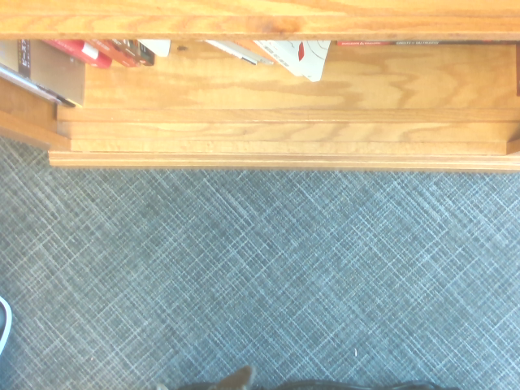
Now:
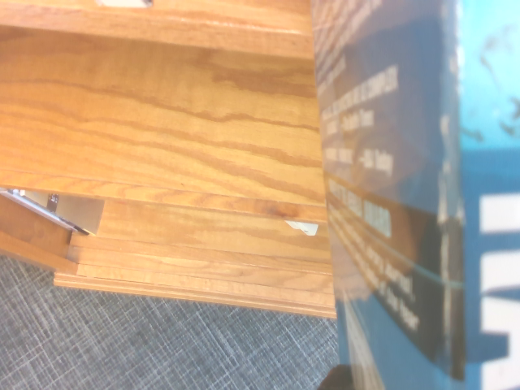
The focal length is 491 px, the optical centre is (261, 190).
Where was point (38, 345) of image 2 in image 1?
[48, 228]
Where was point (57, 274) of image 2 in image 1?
[51, 152]
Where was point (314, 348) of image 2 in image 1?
[328, 200]
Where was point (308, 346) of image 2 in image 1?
[322, 199]
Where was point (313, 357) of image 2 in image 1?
[327, 209]
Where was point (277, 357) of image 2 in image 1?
[291, 213]
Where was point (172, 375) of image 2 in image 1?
[188, 241]
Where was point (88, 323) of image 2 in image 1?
[94, 201]
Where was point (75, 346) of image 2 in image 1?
[86, 224]
